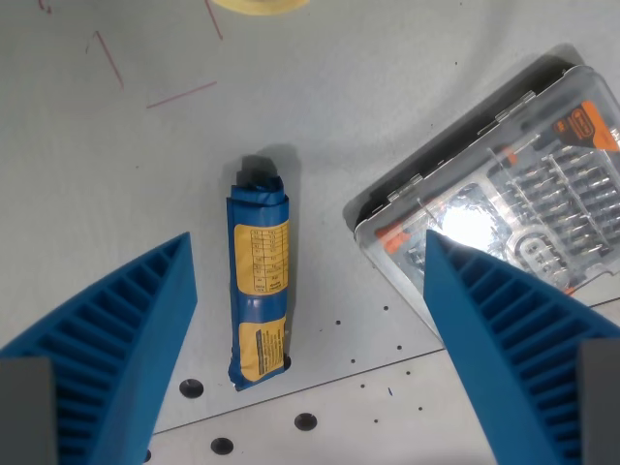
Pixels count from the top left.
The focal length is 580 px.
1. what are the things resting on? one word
Table
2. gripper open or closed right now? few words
Open, fingers wide apart
3. Checking: how far is the worktop @ (387, 126) from my camera right now?
Approximately 0.363 m.
4. How far back from the spot at pixel (431, 47) is the spot at pixel (350, 315) along the optical axis?
Approximately 0.078 m.
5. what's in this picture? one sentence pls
A wrist camera view of a blue rolled-up packet with yellow labels and a clear plastic case of metal bits on a scuffed grey-white surface, with blue gripper fingers at either side.
6. Is the blue bag @ (260, 294) less than 0.2 m from the camera? True or false?
False.
